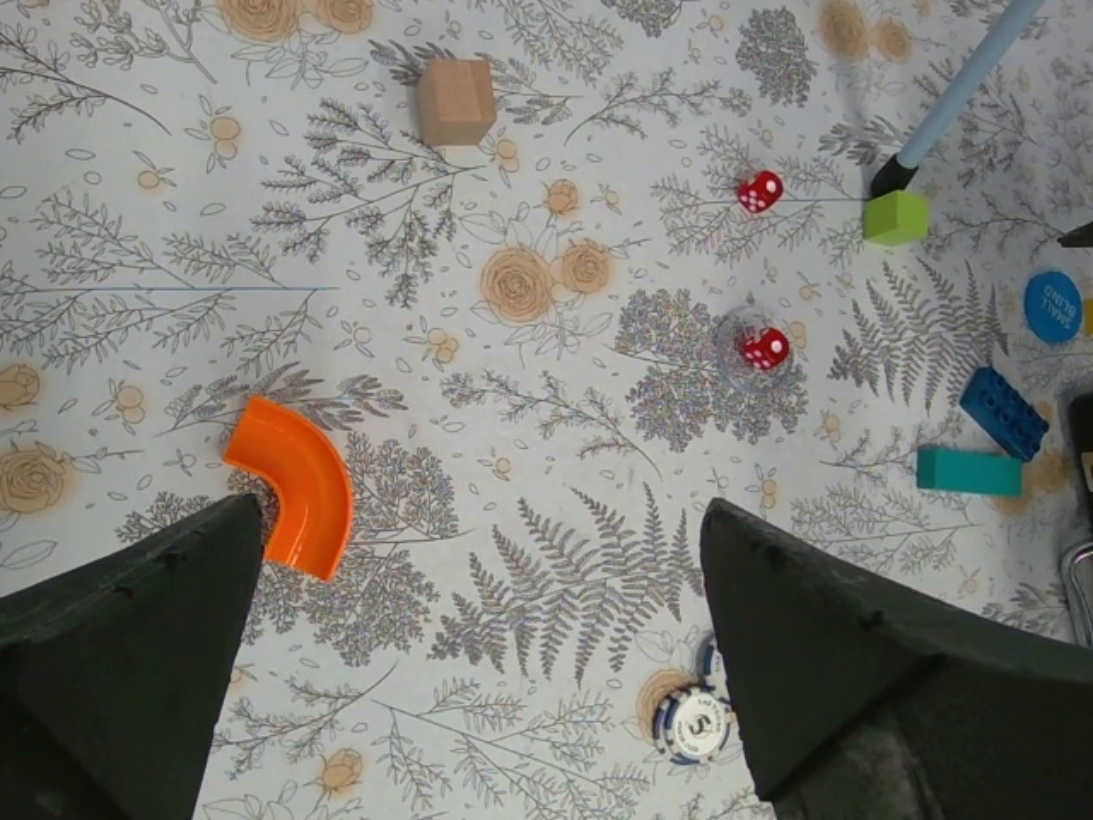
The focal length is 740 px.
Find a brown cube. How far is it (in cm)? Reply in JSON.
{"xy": [453, 93], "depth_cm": 34.3}
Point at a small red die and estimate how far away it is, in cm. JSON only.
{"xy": [760, 192], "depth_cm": 41.5}
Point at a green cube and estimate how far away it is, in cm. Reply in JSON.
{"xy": [895, 214], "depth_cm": 43.7}
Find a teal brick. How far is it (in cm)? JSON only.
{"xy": [957, 470], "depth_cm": 45.7}
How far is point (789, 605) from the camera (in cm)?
10.3
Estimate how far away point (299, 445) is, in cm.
32.6
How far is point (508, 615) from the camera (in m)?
0.367
